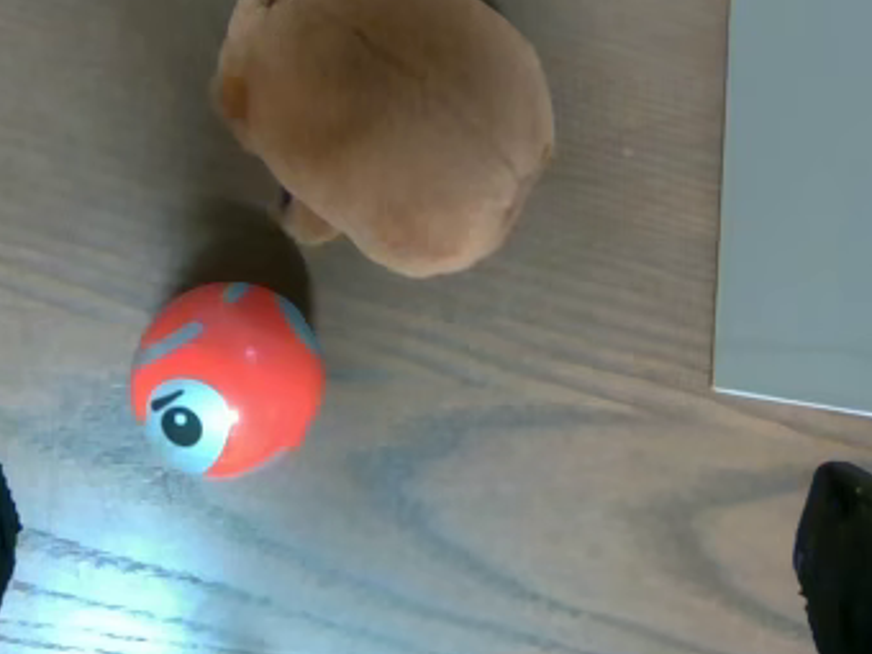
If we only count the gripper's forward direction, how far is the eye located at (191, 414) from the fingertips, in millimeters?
Approx. 112 millimeters.

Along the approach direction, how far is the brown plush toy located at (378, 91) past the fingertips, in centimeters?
About 15.0 centimeters.

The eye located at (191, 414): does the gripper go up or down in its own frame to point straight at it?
To aim directly at the eye located at (191, 414), the end effector must shift, in its own frame, down.

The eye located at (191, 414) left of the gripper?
Yes

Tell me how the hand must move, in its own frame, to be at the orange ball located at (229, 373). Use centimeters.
The fingertips will meet the orange ball located at (229, 373) after a gripper-frame move of 4.5 centimeters to the left, 7.0 centimeters down and 11.8 centimeters forward.

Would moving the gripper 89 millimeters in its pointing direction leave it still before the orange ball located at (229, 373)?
Yes

